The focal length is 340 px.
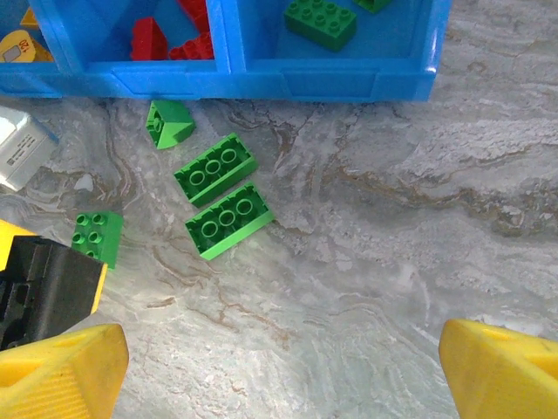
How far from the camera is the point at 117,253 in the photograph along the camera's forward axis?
0.968 feet

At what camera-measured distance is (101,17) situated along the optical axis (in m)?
0.314

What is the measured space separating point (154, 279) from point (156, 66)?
0.179 m

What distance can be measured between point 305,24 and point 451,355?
0.313m

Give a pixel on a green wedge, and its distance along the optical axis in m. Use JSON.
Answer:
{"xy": [169, 121], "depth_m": 0.299}

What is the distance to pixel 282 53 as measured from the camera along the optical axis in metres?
0.333

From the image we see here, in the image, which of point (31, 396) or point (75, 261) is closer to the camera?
point (31, 396)

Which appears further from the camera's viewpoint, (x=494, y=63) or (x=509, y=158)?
(x=494, y=63)

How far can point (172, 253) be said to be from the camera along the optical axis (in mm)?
287

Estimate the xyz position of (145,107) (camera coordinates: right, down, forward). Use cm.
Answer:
(-13.9, -10.5, 34.8)

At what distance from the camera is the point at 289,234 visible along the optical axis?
27.4 cm

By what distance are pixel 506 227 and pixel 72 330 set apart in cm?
34.8

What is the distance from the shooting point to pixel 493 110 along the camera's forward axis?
10.93 inches

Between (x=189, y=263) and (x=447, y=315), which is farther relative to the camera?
(x=189, y=263)

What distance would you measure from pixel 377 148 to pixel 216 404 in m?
0.233

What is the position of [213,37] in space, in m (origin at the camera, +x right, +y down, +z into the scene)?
(-0.050, -0.130, 0.254)

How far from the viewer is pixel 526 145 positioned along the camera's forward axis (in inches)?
10.35

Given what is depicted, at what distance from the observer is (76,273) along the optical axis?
20.2 centimetres
